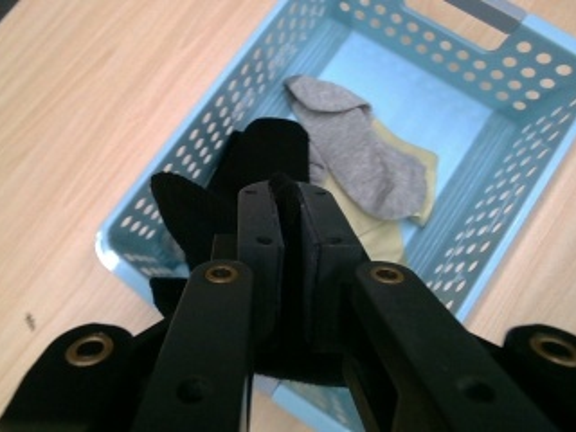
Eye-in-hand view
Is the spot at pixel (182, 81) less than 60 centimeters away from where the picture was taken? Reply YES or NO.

YES.

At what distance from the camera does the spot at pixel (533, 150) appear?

Around 28.6 centimeters.

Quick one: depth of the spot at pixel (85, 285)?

Around 31.2 centimeters.

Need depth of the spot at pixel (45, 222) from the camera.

Around 32.2 centimeters.

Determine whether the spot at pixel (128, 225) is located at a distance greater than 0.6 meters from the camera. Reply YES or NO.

NO.

